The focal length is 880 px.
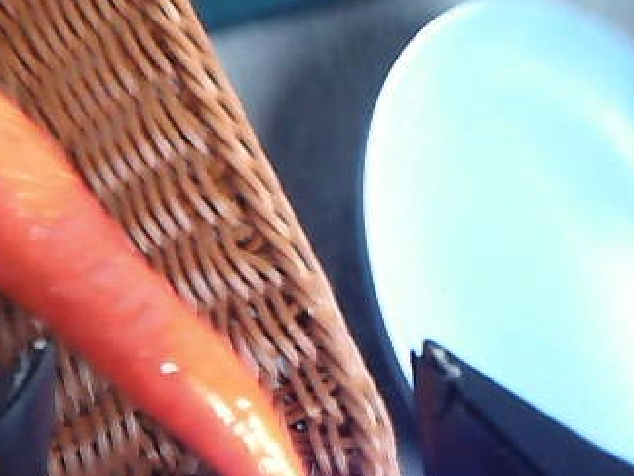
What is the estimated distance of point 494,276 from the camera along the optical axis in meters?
0.36

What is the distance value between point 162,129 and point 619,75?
279mm

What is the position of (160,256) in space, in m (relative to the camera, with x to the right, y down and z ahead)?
(-0.044, 0.005, 0.246)

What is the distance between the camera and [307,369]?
0.765 ft

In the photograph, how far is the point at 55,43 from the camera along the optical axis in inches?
9.94

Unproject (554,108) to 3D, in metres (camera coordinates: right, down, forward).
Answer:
(0.109, -0.060, 0.418)

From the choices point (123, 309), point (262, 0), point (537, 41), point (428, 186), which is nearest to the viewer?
point (123, 309)

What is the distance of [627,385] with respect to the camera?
1.254 ft

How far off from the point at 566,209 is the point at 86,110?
0.23m

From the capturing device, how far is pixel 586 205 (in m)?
0.41

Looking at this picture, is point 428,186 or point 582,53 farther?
point 582,53

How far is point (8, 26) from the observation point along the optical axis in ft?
0.85

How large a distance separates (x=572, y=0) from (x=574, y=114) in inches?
2.82

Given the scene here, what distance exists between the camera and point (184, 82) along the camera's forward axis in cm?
23.6

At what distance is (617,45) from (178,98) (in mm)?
271

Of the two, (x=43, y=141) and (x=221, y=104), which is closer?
(x=43, y=141)

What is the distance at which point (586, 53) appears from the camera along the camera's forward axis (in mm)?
431

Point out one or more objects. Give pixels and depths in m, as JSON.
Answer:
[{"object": "carrot", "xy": [67, 264], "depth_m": 0.210}, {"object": "wicker basket", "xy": [244, 213], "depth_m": 0.236}]
